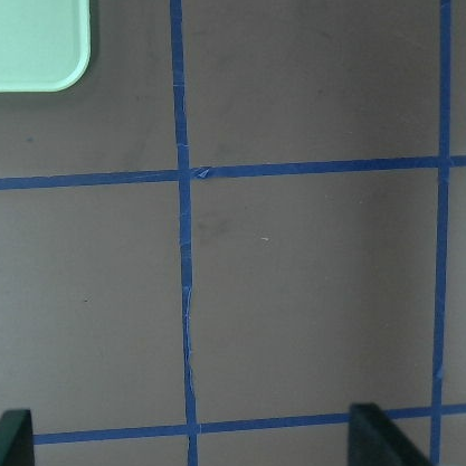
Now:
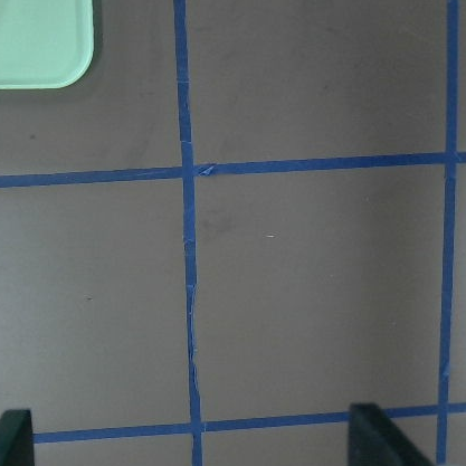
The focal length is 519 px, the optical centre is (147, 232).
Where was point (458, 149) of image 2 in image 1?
[451, 153]
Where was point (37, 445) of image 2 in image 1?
[36, 446]
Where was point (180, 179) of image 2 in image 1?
[176, 182]
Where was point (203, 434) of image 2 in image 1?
[199, 435]
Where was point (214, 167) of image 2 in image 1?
[209, 170]
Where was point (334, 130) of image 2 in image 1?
[329, 133]
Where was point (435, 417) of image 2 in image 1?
[428, 419]
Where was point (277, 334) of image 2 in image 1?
[273, 336]
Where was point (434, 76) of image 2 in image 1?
[427, 81]
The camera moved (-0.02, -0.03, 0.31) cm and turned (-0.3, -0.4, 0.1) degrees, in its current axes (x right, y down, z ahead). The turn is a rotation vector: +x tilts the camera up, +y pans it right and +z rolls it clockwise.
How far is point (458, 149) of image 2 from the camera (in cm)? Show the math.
Match in image 1: (451, 153)
Lens distortion: small
With the camera's turn undone = (451, 153) rotated by (0.3, 0.4, -0.1) degrees = (456, 149)
Disparity in x = 456 − 458 = -2 px, too small to triangulate
Depth ≈ 46.5 cm
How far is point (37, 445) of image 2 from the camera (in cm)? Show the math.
Match in image 1: (36, 446)
Lens distortion: small
With the camera's turn undone = (36, 446) rotated by (0.3, 0.4, -0.1) degrees = (40, 443)
Disparity in x = 40 − 37 = 3 px, too small to triangulate
Depth ≈ 48.6 cm
